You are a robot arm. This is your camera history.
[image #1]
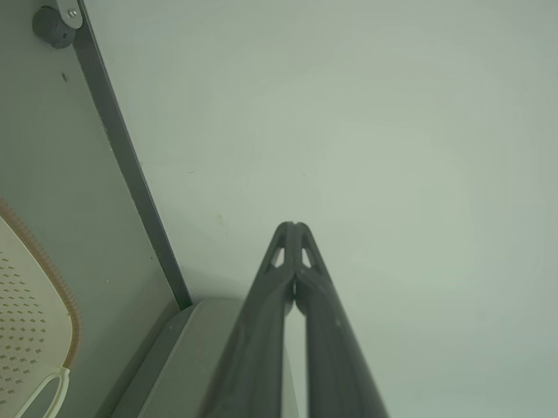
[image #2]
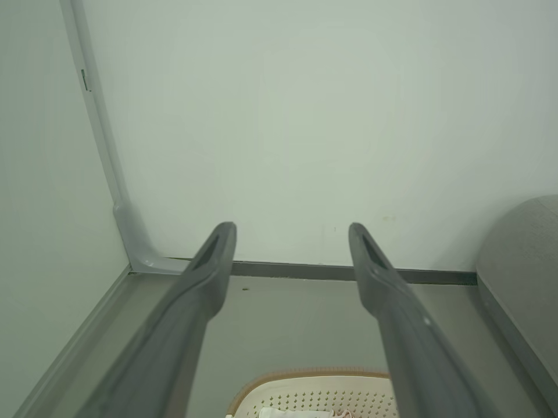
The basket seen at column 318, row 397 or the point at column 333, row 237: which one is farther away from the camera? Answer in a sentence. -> Between the basket seen at column 318, row 397 and the point at column 333, row 237, the one lying at greater depth is the point at column 333, row 237.
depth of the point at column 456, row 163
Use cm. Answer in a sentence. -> As far as I can tell, the point at column 456, row 163 is 60.2 cm from the camera.
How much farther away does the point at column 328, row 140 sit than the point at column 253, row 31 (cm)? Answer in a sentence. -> Depth-wise, the point at column 328, row 140 exceeds the point at column 253, row 31 by 8.8 cm.
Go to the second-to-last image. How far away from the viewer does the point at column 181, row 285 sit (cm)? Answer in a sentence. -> The range from the camera to the point at column 181, row 285 is 83.1 cm.
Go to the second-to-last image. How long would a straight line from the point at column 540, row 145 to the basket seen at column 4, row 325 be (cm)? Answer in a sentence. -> The 3D distance between the point at column 540, row 145 and the basket seen at column 4, row 325 comes to 92.9 cm.
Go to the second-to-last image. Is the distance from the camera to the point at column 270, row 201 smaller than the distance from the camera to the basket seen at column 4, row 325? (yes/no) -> No.
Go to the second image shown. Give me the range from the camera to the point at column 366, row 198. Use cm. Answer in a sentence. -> Measured from the camera, the point at column 366, row 198 is 65.9 cm away.
